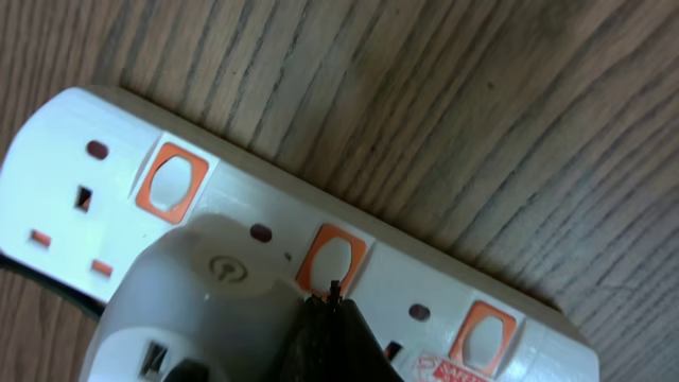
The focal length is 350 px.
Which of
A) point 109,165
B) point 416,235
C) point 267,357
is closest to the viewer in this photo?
point 267,357

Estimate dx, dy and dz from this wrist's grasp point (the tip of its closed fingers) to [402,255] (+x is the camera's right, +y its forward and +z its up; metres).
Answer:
(0.021, 0.012, 0.015)

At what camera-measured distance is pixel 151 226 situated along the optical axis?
0.348 feet

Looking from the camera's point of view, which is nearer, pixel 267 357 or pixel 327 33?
pixel 267 357

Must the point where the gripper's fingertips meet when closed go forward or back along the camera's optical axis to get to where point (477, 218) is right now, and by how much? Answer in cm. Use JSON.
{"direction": "forward", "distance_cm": 2.6}

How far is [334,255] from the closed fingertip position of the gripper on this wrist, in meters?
0.02

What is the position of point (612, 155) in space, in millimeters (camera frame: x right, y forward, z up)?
(89, 110, 11)

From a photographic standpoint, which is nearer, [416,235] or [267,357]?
[267,357]

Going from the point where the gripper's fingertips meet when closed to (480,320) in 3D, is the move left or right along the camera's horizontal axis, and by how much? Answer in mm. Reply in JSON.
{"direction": "right", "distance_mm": 45}

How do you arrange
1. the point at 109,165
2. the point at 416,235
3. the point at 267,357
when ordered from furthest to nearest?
the point at 416,235
the point at 109,165
the point at 267,357

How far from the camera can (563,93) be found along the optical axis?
0.11 meters

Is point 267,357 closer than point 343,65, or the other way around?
point 267,357

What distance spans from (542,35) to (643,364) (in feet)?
0.43

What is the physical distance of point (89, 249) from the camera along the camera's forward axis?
0.11 metres

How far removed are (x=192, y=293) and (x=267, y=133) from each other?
60 millimetres

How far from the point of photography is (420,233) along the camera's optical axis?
0.12 metres

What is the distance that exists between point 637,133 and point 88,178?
0.559 ft

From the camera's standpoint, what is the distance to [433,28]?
4.11 inches

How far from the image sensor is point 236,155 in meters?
0.11

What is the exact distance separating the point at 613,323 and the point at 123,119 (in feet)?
0.60

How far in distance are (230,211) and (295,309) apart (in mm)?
37

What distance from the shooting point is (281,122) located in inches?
4.64

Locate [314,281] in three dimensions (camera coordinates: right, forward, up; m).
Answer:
(-0.007, 0.107, -0.029)

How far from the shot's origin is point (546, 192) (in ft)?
0.38

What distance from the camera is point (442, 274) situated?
0.11 meters

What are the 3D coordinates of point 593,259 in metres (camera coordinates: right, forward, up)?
(0.091, 0.121, -0.025)

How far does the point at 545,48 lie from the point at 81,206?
5.91 inches
